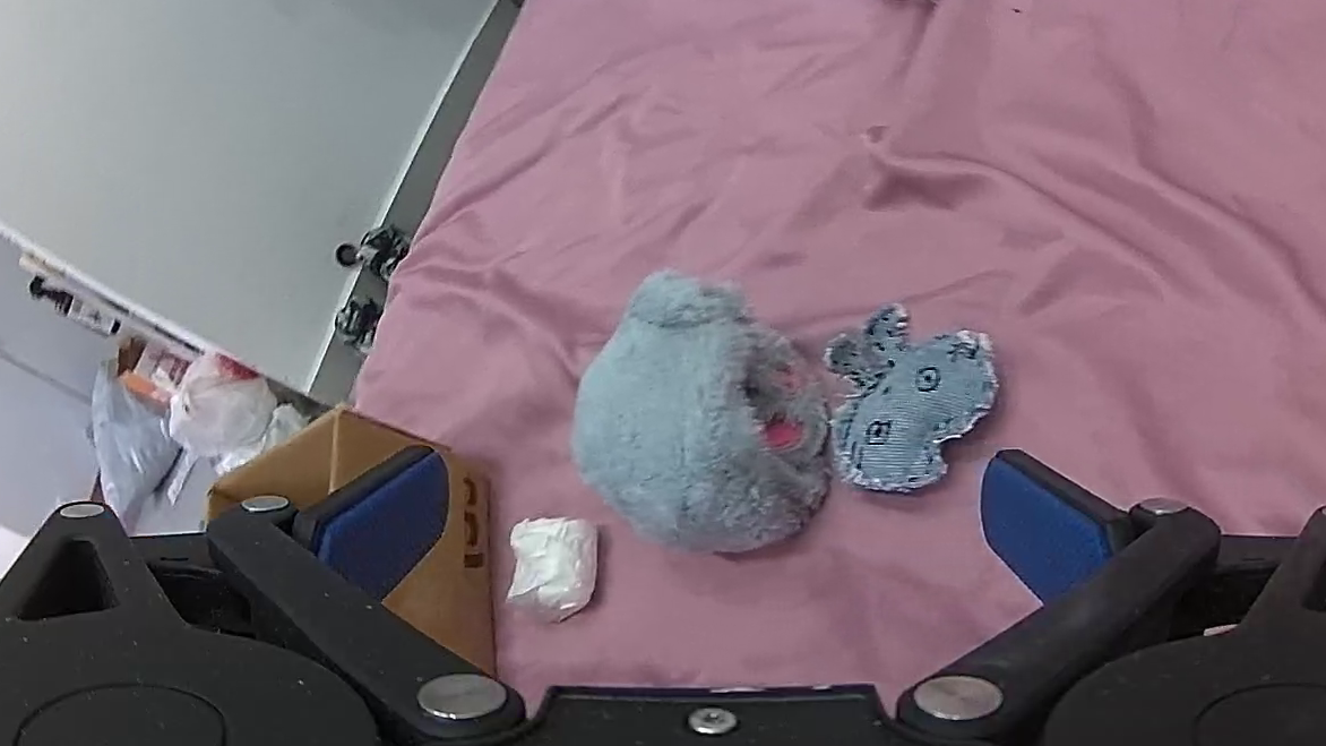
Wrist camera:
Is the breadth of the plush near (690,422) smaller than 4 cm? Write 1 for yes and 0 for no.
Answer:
0
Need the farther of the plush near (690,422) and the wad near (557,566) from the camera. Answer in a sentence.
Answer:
The more distant is the wad.
